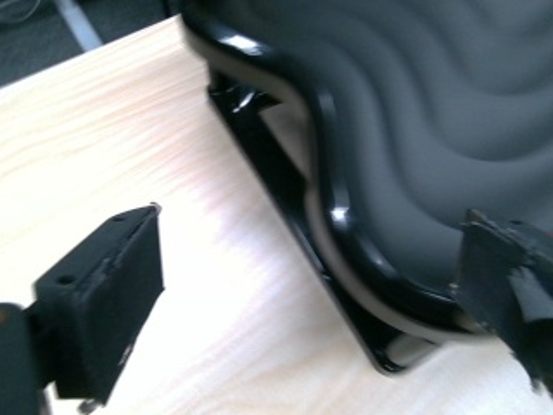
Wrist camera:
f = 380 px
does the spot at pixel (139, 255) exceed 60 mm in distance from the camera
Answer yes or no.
yes

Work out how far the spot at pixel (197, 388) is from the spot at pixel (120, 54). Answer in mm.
That's roughly 316 mm.

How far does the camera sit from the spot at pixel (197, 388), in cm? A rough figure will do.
22 cm or so.

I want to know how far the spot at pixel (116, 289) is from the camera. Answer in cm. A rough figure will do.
8 cm.

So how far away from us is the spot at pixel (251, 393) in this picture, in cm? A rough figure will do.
Close to 22 cm.

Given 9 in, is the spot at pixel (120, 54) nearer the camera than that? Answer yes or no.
no

